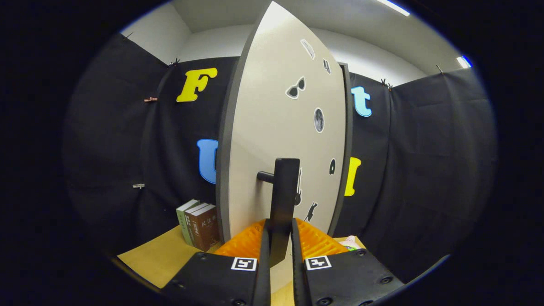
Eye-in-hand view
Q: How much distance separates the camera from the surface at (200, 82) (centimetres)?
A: 85.3 centimetres.
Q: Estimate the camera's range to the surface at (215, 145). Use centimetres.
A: 81.6 centimetres.
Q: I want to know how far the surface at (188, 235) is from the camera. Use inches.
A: 21.2 inches.
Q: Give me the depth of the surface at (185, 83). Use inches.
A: 33.6 inches.
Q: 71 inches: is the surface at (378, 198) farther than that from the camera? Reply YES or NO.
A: NO.
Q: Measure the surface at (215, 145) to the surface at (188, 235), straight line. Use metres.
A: 0.579 metres.
